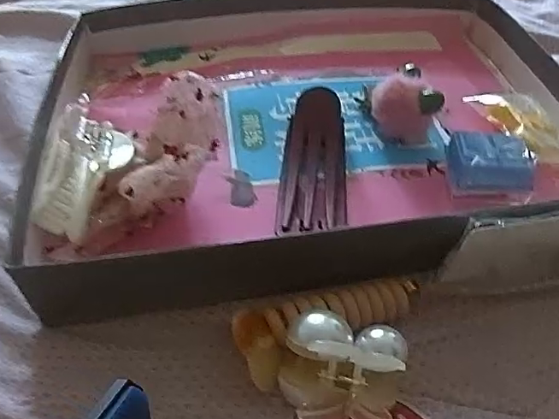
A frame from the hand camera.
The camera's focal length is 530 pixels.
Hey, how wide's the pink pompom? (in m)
The width of the pink pompom is 0.038 m.
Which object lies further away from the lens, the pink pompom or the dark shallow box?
Of the pink pompom and the dark shallow box, the one with the larger depth is the pink pompom.
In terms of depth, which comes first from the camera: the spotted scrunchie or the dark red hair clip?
Looking at the spotted scrunchie and the dark red hair clip, what sits nearer the lens is the spotted scrunchie.
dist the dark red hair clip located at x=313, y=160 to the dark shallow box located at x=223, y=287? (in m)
The actual distance between the dark red hair clip and the dark shallow box is close to 0.088 m.
